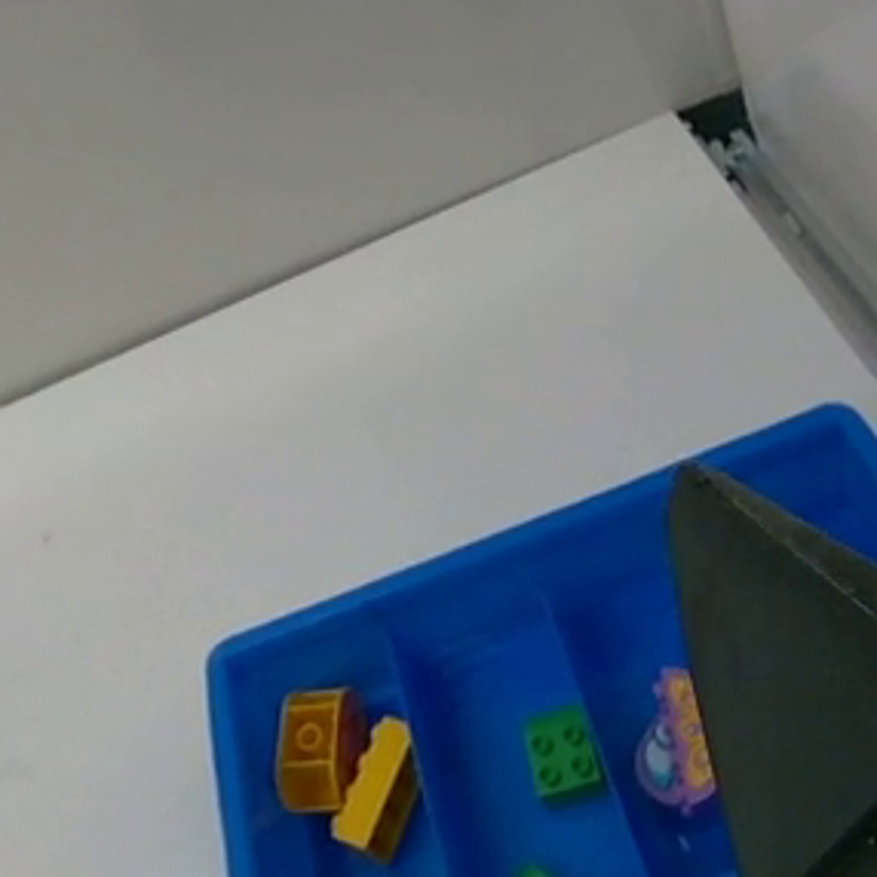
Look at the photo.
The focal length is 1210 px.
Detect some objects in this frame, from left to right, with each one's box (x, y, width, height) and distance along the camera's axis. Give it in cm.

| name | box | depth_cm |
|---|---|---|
| yellow toy block | [276, 690, 89, 123] | 61.5 |
| yellow toy block | [331, 718, 86, 147] | 59.0 |
| green toy block | [524, 705, 80, 98] | 58.4 |

